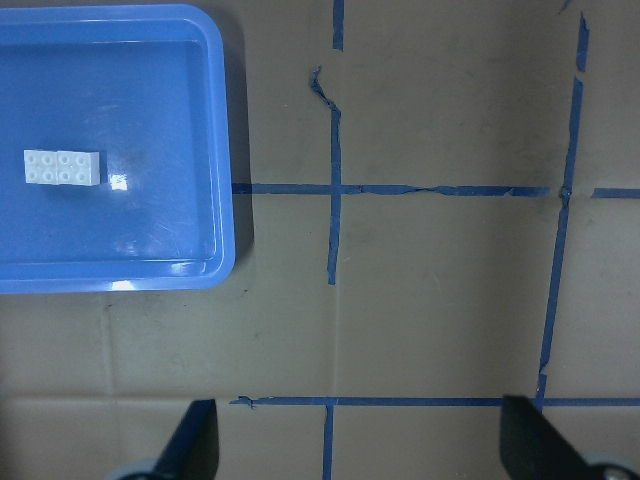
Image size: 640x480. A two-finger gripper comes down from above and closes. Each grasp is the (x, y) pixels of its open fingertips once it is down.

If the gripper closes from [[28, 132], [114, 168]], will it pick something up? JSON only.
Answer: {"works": false, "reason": "slips"}

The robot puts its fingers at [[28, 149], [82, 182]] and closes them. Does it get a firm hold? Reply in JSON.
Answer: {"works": false, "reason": "finger_hits_object"}

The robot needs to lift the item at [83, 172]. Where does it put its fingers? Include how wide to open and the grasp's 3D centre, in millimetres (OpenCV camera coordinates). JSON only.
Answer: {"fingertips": [[64, 140], [67, 192]], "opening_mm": 52, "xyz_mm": [-259, -70, 461]}

